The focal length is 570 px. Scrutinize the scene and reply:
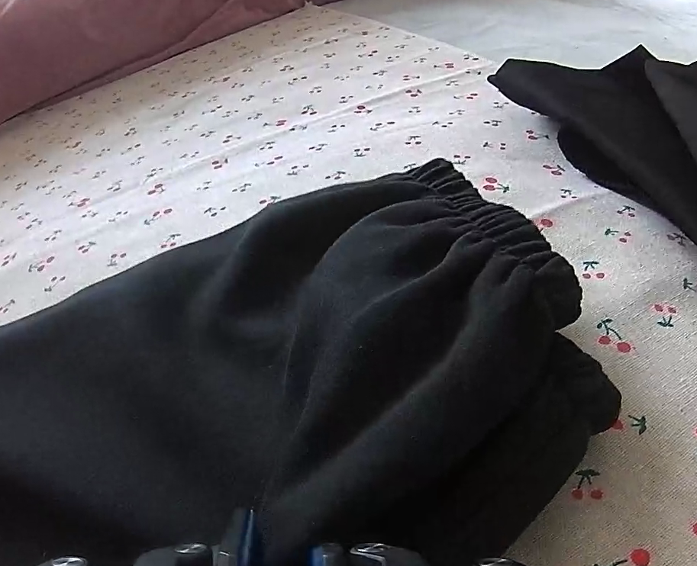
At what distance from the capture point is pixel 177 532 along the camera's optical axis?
0.138 m

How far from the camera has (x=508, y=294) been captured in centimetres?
15.0

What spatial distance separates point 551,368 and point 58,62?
70.2 centimetres

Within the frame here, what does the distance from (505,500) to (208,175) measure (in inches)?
11.81

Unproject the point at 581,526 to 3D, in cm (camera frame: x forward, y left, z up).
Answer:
(14.3, -6.9, -6.7)

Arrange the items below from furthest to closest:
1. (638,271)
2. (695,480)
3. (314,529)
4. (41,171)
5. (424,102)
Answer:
(41,171)
(424,102)
(638,271)
(695,480)
(314,529)

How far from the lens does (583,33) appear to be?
522mm

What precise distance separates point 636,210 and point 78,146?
1.548ft

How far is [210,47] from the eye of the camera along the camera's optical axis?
678mm

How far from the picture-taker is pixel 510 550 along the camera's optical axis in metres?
0.127

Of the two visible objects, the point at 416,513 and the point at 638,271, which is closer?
the point at 416,513

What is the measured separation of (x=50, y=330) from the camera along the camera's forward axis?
0.195 m

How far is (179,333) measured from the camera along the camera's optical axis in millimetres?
191

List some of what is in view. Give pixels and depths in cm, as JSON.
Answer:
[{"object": "pink duvet", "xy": [56, 25], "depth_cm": 60.0}]

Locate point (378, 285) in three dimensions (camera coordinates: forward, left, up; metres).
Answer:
(0.168, -0.009, -0.001)

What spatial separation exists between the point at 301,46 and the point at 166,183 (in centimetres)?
28.4

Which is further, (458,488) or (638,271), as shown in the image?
(638,271)

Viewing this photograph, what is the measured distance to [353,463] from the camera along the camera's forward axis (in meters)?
0.127
